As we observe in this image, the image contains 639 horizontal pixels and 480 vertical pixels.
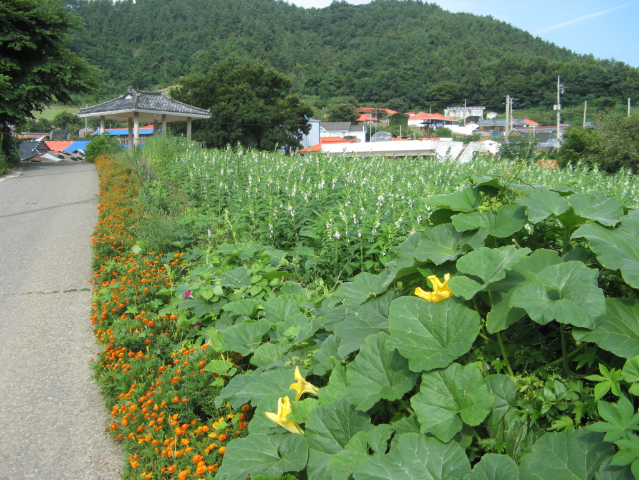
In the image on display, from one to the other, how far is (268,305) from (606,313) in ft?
6.57

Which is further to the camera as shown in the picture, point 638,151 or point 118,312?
point 638,151

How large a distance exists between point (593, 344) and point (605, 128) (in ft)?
89.0

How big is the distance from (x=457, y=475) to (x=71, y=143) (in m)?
59.2

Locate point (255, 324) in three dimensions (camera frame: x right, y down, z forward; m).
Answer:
(-0.38, 0.50, 2.88)

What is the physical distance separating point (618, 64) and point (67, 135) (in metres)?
74.0

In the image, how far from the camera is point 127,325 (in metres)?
3.75

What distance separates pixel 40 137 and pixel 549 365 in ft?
225

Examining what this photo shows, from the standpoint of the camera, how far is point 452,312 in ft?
5.45

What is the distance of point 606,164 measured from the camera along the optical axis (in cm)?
2300

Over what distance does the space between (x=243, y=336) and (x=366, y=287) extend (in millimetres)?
973

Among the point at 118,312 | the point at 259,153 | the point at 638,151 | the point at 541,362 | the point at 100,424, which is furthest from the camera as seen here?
the point at 638,151

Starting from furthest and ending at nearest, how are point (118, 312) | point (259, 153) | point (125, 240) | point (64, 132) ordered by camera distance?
point (64, 132)
point (259, 153)
point (125, 240)
point (118, 312)

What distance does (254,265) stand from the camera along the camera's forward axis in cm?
411

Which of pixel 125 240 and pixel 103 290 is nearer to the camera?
pixel 103 290

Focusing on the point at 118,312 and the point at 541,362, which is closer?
the point at 541,362

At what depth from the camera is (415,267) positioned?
203cm

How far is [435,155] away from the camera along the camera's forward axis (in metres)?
12.5

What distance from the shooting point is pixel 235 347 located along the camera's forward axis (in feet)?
9.20

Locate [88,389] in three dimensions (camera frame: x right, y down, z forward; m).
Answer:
(-1.57, 1.02, 3.34)

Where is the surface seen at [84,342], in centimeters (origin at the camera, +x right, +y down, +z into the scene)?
(-192, 83, 402)

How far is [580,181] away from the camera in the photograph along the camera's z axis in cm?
750

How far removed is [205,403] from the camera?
287 centimetres
